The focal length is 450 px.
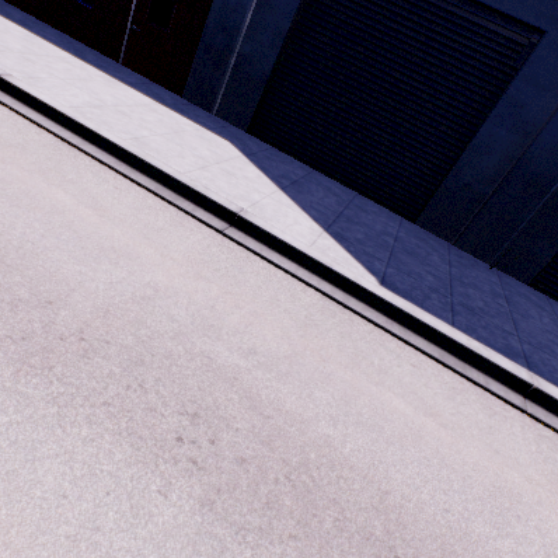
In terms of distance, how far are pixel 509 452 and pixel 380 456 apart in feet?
6.88

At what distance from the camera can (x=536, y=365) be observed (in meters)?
7.54

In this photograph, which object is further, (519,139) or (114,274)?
(519,139)

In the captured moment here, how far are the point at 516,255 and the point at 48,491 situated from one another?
11511mm

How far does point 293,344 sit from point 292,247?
2.17 metres

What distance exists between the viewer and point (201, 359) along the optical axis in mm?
4384

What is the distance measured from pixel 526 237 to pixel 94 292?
10.3 metres

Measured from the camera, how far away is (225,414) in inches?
155

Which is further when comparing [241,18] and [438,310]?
[241,18]

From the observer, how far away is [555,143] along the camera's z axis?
10.5 meters

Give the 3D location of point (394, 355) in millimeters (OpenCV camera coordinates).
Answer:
(1522, 1065, 6291)

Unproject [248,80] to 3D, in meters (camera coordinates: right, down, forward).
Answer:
(-0.87, -5.04, 11.92)

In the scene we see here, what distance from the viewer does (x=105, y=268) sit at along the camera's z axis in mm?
4899

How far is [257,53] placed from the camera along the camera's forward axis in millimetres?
11662

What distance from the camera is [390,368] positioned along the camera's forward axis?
5961mm

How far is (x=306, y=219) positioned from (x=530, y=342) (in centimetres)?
440

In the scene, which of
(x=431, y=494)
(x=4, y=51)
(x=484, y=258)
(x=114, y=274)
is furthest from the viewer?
(x=484, y=258)

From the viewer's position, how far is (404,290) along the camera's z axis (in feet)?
25.2

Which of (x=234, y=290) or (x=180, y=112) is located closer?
(x=234, y=290)

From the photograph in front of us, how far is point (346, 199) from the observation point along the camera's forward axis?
1094cm

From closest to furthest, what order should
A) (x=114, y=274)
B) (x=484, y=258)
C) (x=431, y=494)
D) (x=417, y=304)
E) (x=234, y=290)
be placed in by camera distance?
(x=431, y=494) → (x=114, y=274) → (x=234, y=290) → (x=417, y=304) → (x=484, y=258)

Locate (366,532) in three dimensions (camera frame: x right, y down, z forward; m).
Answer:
(0.69, 2.06, 3.61)

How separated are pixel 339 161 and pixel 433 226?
2.88 meters
